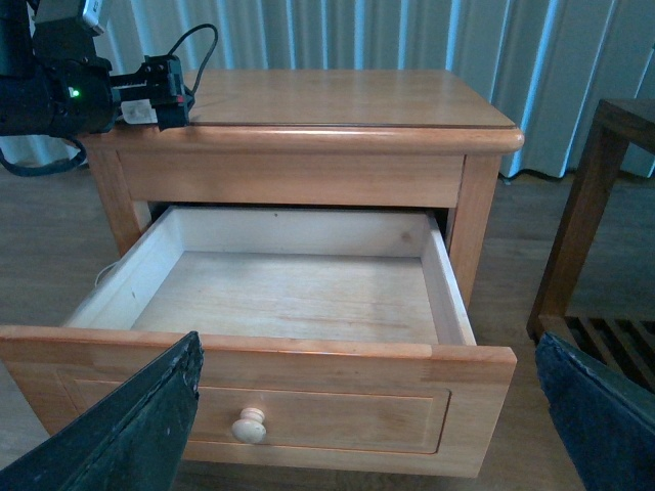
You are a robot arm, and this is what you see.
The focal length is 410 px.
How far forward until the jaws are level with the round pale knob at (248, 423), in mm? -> It's 116mm.
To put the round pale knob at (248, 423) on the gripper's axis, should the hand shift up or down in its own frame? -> The gripper should go down.
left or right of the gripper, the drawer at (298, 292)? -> The drawer at (298, 292)? left.
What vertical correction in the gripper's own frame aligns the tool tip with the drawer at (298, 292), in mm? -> Move 220mm down.
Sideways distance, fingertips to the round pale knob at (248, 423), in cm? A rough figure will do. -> 7cm to the left, approximately.
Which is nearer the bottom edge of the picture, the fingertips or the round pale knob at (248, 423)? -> The round pale knob at (248, 423) is closer to the bottom edge than the fingertips.
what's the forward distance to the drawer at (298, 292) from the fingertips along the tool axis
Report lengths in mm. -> Looks like 325mm.
